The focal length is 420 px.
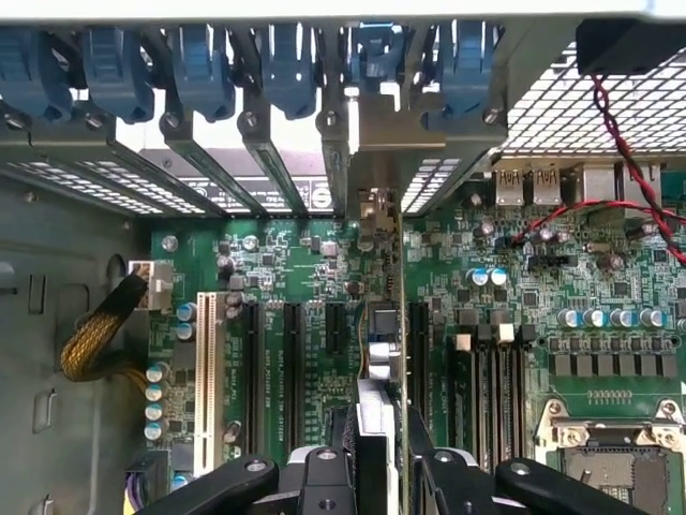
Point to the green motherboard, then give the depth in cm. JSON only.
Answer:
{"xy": [515, 279], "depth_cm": 21.3}

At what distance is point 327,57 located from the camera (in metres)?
0.102

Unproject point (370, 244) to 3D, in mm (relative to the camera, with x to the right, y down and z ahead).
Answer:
(14, -9, 213)

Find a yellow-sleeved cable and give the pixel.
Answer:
(102, 334)

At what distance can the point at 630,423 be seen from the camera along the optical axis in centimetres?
20.2

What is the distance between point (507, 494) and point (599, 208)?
6.07 inches

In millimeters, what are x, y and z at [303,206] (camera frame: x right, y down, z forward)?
(-18, -26, 197)

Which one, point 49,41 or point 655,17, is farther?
point 49,41

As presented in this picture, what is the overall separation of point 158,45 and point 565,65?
104mm

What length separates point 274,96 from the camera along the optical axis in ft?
0.322

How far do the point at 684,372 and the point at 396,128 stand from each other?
20.7cm

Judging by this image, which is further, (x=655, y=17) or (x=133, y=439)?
(x=133, y=439)

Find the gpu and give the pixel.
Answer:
[378,334]

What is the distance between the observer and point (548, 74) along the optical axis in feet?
0.382

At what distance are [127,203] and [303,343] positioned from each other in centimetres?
10.4

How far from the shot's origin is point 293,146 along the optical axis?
11.7 cm

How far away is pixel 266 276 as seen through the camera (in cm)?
21.5

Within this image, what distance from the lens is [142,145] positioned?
11.9 cm

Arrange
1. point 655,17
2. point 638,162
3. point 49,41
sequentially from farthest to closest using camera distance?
1. point 638,162
2. point 49,41
3. point 655,17

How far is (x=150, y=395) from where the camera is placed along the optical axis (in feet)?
0.664
